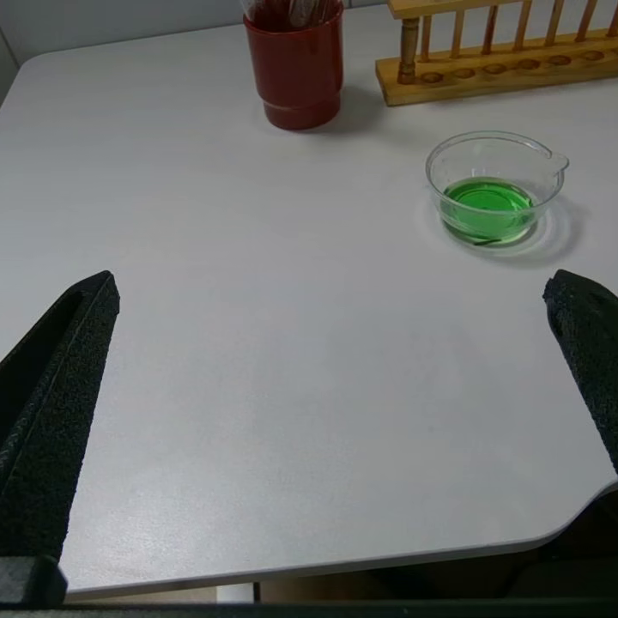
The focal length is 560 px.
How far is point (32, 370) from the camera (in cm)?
9.2
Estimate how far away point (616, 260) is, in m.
0.357
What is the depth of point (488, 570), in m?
0.262
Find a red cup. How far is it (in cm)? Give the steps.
Pixel: (299, 54)
Edges: (255, 76), (342, 62)
Size in pixels = sqrt((342 - 255)**2 + (76 - 62)**2) = 88 px
True size ~ 7.6 cm
Depth = focal length * true size / size in pixels = 560 * 7.6 / 88 = 48.4 cm
